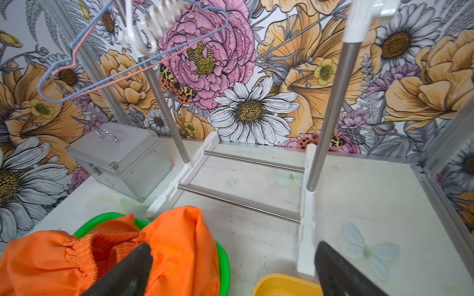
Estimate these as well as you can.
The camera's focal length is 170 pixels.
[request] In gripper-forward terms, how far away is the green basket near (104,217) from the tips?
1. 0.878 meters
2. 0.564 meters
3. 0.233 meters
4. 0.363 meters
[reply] 3
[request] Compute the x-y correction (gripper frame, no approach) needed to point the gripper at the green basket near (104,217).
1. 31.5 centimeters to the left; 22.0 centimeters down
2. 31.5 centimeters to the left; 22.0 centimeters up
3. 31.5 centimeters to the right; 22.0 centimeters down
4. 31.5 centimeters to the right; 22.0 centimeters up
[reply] 1
